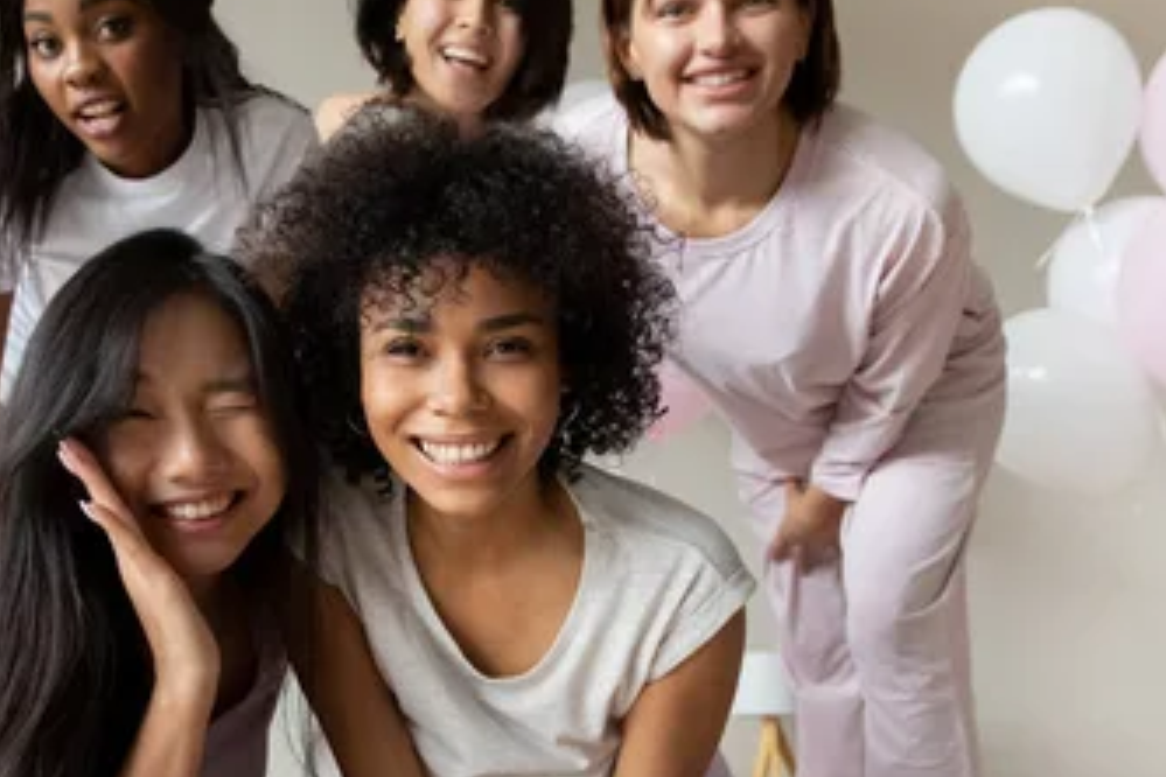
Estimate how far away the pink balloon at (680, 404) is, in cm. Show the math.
Opposite edges: (671, 360), (671, 436)
Real span ≈ 11.4 cm
Span in the image = 436 - 360 = 76 px
Focal length ≈ 1580 px
Distance = focal length · real span / span in the image = 1580 · 11.4 / 76 = 237.0 cm
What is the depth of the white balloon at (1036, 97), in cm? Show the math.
Opposite edges: (1052, 6), (1052, 211)
Real span ≈ 30.9 cm
Span in the image = 211 - 6 = 205 px
Distance = focal length · real span / span in the image = 1580 · 30.9 / 205 = 238.2 cm
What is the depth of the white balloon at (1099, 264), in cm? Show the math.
Opposite edges: (1150, 194), (1100, 323)
Real span ≈ 22.8 cm
Span in the image = √((1150 - 1100)² + (323 - 194)²) = 138 px
Distance = focal length · real span / span in the image = 1580 · 22.8 / 138 = 261.0 cm
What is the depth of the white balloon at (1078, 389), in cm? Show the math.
Opposite edges: (1076, 313), (1076, 492)
Real span ≈ 27.0 cm
Span in the image = 492 - 313 = 179 px
Distance = focal length · real span / span in the image = 1580 · 27.0 / 179 = 238.3 cm
